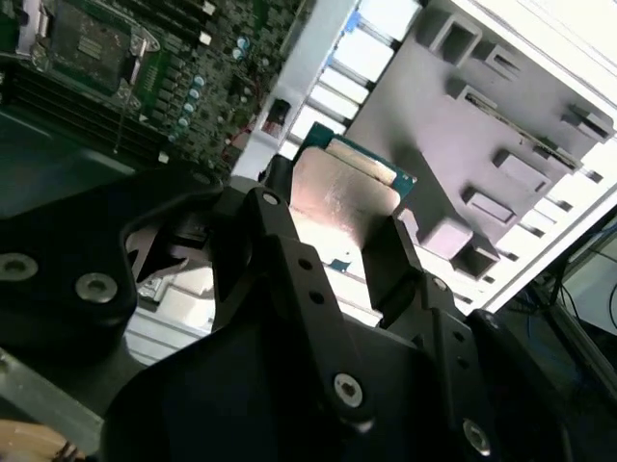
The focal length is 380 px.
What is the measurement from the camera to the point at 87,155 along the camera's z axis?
36.1 centimetres

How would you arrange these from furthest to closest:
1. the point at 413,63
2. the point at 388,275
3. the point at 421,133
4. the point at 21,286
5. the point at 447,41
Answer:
the point at 421,133
the point at 413,63
the point at 447,41
the point at 388,275
the point at 21,286

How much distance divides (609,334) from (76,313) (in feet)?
6.91

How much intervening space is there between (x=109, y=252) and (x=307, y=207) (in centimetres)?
8.6

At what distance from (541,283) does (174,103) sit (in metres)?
1.29

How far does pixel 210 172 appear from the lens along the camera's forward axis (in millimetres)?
114

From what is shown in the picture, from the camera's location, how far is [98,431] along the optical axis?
2.32 inches

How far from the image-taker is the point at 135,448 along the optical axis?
51 millimetres

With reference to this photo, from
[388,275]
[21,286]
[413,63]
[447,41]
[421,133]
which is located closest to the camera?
[21,286]

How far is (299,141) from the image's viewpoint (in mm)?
379

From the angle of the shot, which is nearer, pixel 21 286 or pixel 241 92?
pixel 21 286

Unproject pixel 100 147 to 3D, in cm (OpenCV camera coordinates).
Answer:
(-19.8, -7.7, 36.4)

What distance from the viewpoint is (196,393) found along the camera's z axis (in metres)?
0.06

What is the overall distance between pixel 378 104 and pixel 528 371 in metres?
0.30

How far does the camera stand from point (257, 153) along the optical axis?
208 mm

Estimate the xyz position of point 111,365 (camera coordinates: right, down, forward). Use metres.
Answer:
(-0.034, 0.024, 0.066)

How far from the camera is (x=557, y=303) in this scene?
1150 millimetres

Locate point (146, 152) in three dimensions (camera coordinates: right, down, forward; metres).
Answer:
(-0.155, -0.073, 0.366)

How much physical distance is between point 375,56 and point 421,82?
4.8 centimetres

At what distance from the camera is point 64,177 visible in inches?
13.49

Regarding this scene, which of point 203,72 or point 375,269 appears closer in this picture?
point 375,269

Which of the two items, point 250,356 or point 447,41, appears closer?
point 250,356

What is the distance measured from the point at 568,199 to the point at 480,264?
0.384 feet
